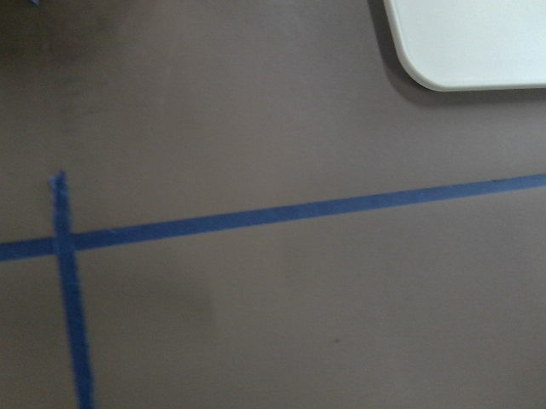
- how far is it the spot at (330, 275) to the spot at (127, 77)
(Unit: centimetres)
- About 17.8 cm.
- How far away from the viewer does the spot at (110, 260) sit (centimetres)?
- About 22.5 cm.
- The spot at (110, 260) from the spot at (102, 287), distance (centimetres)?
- About 1.5 cm.
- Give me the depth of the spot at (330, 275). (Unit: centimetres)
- About 25.4 cm.
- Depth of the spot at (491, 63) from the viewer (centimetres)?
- About 31.1 cm.
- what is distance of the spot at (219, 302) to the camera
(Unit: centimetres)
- About 23.4 cm.
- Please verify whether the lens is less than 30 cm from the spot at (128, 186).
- Yep.
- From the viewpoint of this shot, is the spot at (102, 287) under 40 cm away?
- Yep.
